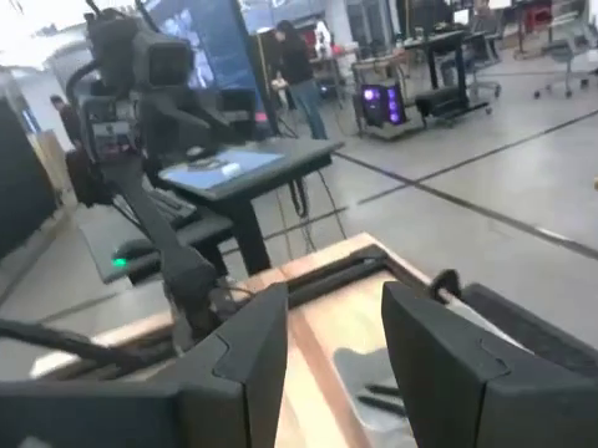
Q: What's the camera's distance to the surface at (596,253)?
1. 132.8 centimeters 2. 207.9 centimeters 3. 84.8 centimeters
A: 2. 207.9 centimeters
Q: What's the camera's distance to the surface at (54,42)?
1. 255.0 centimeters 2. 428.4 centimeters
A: 2. 428.4 centimeters
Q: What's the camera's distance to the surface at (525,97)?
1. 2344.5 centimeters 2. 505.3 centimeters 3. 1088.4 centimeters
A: 2. 505.3 centimeters
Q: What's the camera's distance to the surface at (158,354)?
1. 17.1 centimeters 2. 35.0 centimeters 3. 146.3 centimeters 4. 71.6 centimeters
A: 4. 71.6 centimeters
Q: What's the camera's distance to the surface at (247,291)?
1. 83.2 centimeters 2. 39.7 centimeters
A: 1. 83.2 centimeters
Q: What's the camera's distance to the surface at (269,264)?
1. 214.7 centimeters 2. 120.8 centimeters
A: 2. 120.8 centimeters
